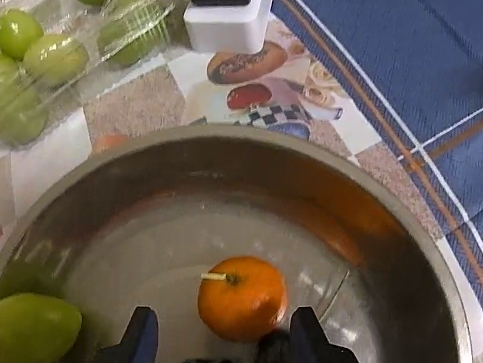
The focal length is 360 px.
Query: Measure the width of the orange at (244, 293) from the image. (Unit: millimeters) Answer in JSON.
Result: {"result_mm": 36}
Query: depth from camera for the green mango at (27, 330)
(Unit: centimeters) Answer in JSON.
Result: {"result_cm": 14.3}
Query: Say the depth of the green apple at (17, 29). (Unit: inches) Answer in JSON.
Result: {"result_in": 8.9}
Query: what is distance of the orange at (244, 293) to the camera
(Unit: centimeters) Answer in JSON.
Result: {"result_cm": 13.8}
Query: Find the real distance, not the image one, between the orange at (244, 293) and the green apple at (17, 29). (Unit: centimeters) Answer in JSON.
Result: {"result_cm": 26.4}
